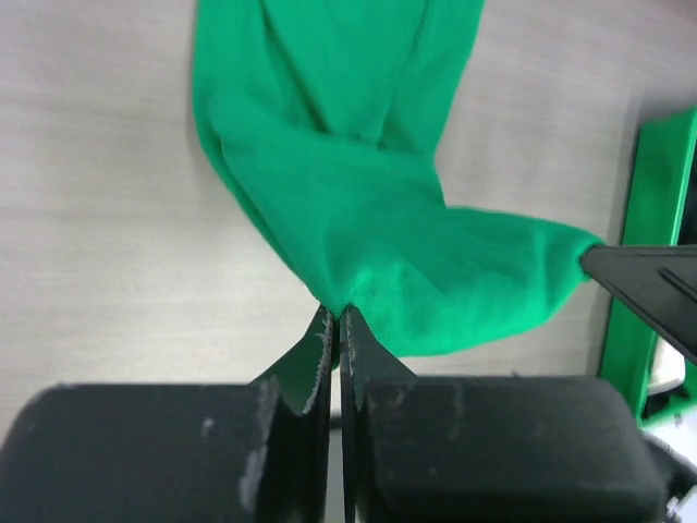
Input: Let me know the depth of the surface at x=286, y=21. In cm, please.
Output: 29.2
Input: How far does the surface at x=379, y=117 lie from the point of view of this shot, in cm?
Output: 33.0
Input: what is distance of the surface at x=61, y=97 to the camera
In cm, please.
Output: 25.3
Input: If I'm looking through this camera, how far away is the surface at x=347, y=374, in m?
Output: 0.090
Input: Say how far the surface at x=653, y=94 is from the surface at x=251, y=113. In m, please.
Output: 0.463
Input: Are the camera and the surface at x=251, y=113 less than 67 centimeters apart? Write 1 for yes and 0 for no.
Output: 1
